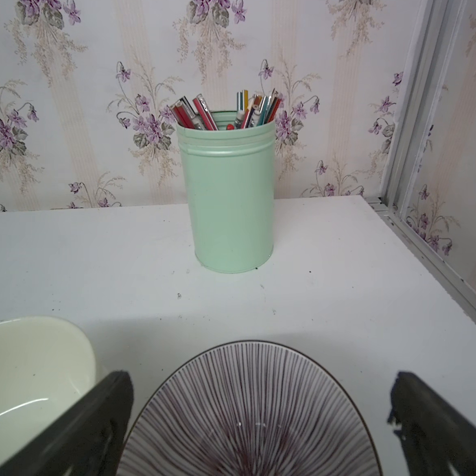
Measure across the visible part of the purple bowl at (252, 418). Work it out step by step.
Real size ≈ 10.6 cm
Opposite edges: (143, 408), (356, 408)
Size in pixels = 356 - 143 = 213 px
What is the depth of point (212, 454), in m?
0.16
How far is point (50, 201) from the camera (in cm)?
49.0
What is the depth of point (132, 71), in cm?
41.3
